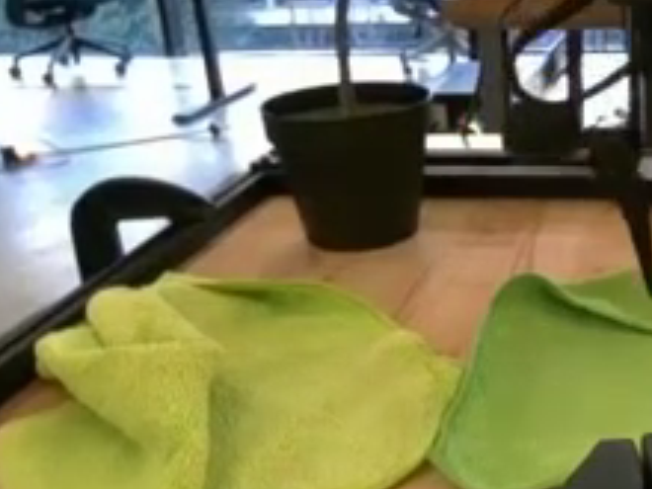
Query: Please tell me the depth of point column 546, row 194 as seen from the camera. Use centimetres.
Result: 75.9 cm.
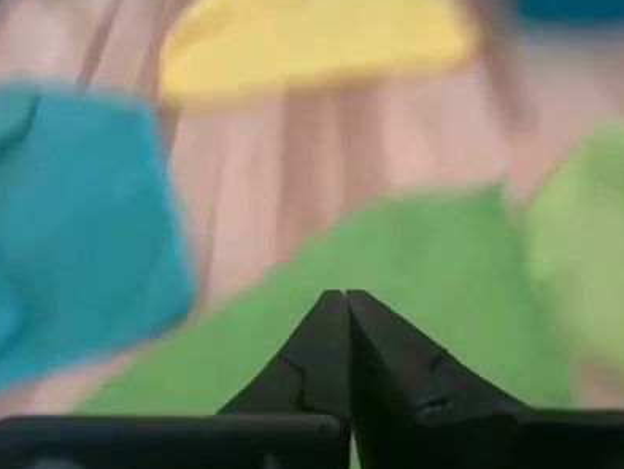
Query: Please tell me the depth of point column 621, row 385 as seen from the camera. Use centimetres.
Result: 29.2 cm.
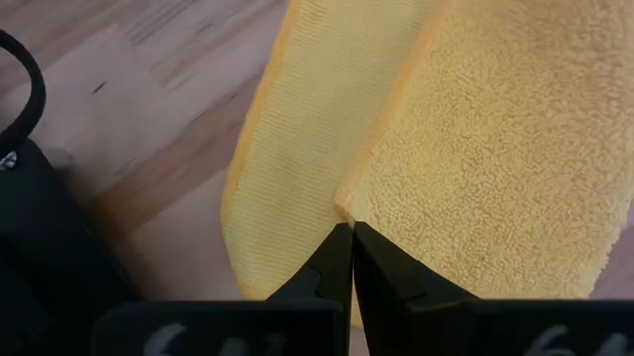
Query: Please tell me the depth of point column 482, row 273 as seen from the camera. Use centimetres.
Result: 14.0 cm.
